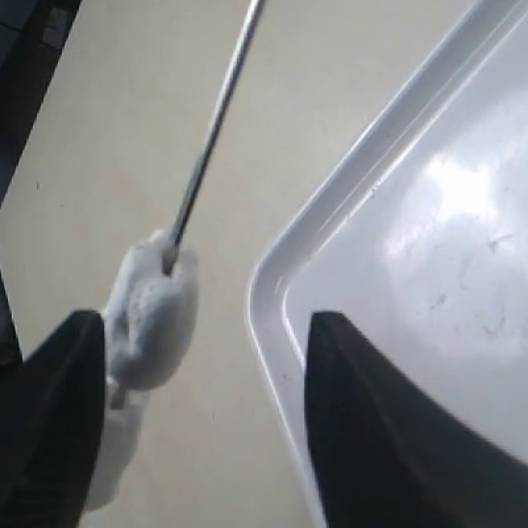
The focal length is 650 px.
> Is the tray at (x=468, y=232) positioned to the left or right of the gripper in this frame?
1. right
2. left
1.
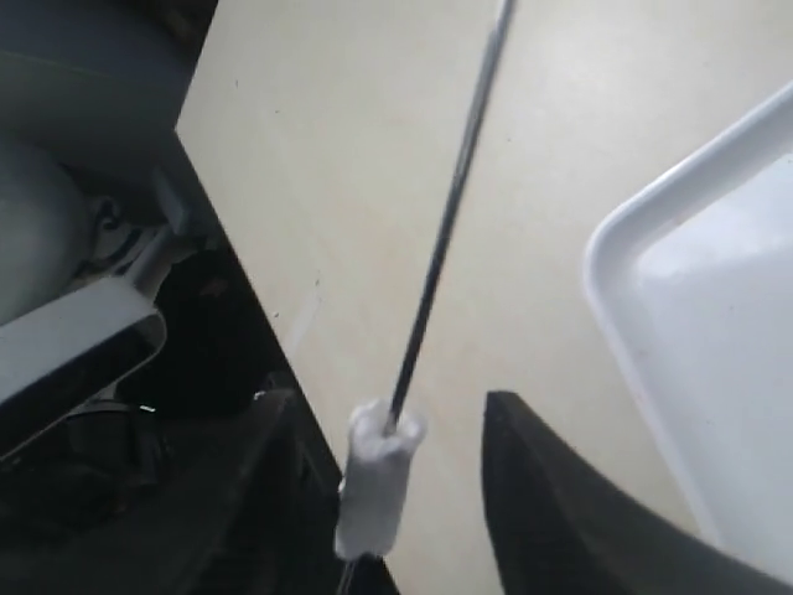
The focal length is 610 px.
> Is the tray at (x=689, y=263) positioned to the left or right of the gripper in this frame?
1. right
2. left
1.
